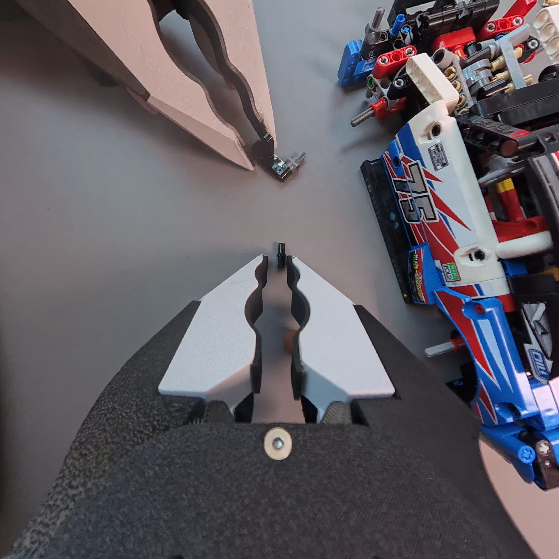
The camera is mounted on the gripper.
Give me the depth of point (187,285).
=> around 15.5 centimetres
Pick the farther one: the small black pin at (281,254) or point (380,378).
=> the small black pin at (281,254)
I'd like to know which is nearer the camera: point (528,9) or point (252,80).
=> point (252,80)
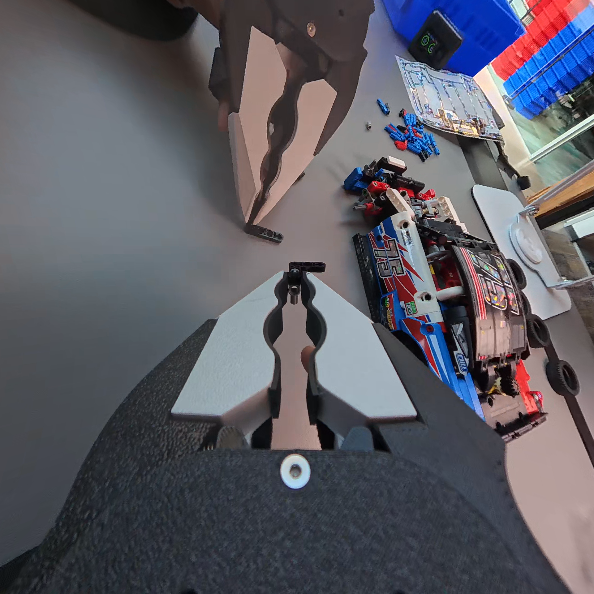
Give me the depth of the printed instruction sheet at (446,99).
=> around 43.1 centimetres
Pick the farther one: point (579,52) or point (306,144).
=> point (579,52)
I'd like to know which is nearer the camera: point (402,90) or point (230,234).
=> point (230,234)
